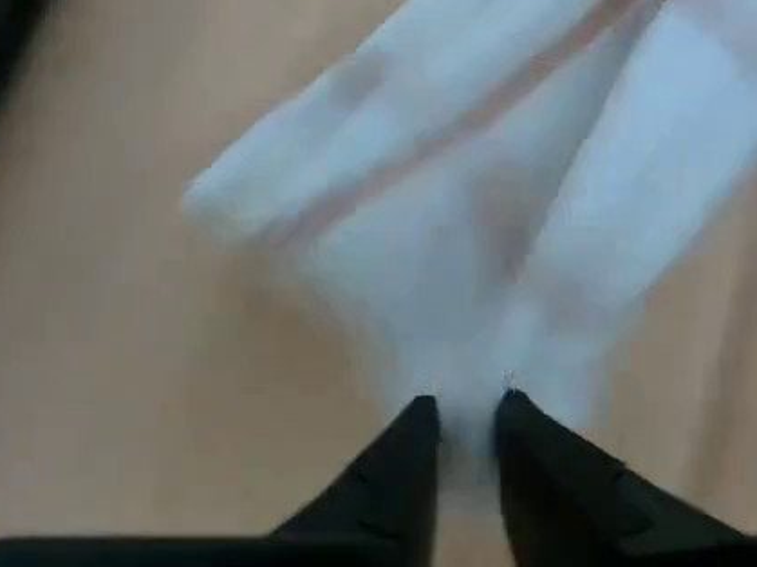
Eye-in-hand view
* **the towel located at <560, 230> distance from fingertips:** 6.5 centimeters
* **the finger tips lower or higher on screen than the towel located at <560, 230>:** lower
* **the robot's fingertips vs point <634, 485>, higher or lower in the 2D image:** higher
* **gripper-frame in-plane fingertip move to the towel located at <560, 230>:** right 2.6 centimeters; up 2.7 centimeters
